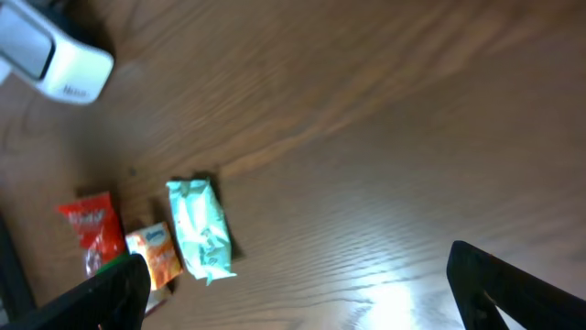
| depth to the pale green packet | 349 mm |
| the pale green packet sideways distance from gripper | 112 mm to the left |
